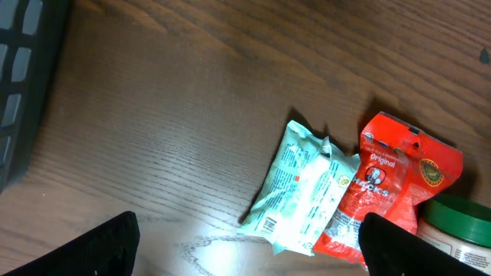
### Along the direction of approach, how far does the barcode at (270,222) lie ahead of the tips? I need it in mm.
Approximately 117 mm.

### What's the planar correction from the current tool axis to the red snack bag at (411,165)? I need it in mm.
To center the red snack bag at (411,165) on the tool axis, the gripper moves 157 mm right and 56 mm down.

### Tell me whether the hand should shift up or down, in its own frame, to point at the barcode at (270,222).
In gripper coordinates, the vertical direction toward the barcode at (270,222) is down.

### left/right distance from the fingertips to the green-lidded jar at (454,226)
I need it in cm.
Best guess: 19.2 cm right.

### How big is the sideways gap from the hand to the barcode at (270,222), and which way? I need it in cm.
Estimate: 2.4 cm right.

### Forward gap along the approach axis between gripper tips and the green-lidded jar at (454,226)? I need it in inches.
Roughly 3.9 in.

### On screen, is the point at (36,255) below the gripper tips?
Yes.

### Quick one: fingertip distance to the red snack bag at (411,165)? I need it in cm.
The fingertips are 21.2 cm from the red snack bag at (411,165).

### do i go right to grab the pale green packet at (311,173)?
yes

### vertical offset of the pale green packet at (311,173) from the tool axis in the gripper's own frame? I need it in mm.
For the arm to point straight at the pale green packet at (311,173), its up/down shift in the tool frame is 62 mm down.

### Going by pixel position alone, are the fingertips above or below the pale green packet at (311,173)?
In the shot, the fingertips are below the pale green packet at (311,173).

